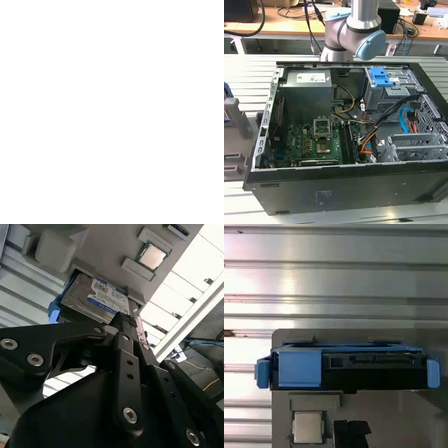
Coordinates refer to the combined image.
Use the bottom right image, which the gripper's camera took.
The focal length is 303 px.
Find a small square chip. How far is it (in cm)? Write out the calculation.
Pixel: (307, 427)
Edge pixels: (308, 411), (308, 443)
Size in pixels = 443 - 411 = 32 px
Real size ≈ 3.3 cm
Distance = focal length * real size / size in pixels = 303 * 3.3 / 32 = 31.2 cm
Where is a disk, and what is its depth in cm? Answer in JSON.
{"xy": [350, 365], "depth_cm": 18.9}
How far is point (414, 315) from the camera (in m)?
0.346
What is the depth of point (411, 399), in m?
0.327
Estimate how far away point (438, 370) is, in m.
0.178
